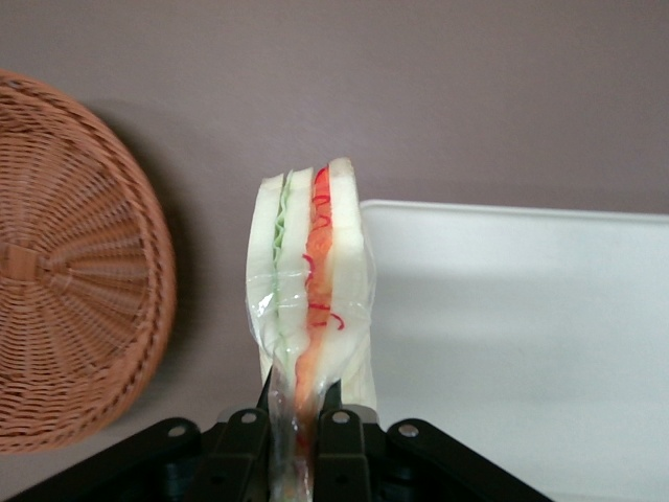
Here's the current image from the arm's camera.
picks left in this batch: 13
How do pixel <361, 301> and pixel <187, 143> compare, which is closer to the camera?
Pixel <361, 301>, by the look of it.
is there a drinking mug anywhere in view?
No, there is no mug in view.
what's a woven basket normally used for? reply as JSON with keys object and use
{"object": "woven basket", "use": "holding or serving items such as bread or fruit"}
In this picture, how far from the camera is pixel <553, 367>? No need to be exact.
That's 34 cm.
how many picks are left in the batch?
13 picks
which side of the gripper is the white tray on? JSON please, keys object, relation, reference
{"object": "white tray", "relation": "to the right of", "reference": "gripper"}
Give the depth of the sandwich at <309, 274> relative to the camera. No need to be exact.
I'd say 15 cm.
